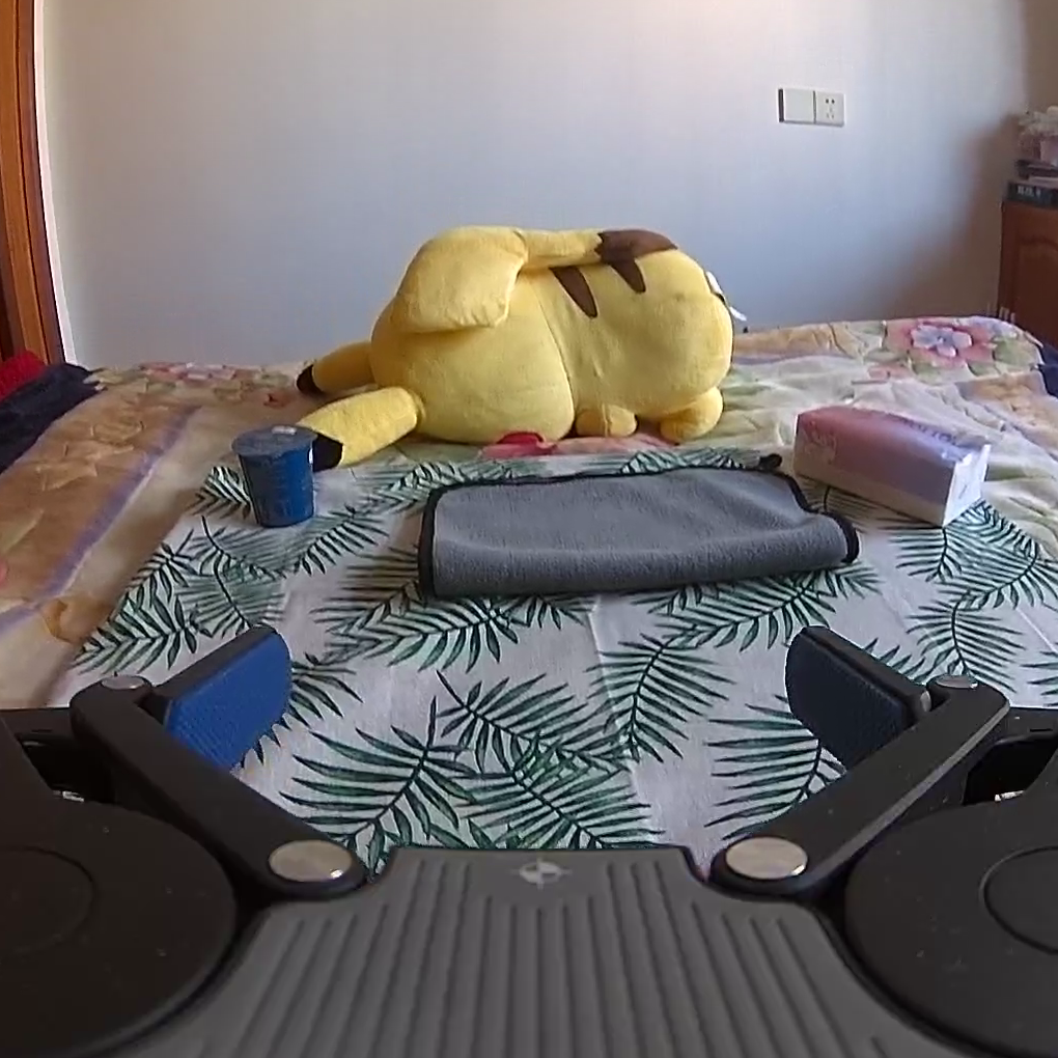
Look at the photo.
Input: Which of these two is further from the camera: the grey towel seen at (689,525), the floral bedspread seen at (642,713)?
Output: The grey towel
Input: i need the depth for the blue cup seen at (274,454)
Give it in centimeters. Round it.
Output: 55 cm
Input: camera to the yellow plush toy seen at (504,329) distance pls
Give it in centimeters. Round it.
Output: 74 cm
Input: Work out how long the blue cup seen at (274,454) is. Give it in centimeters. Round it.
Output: 8 cm
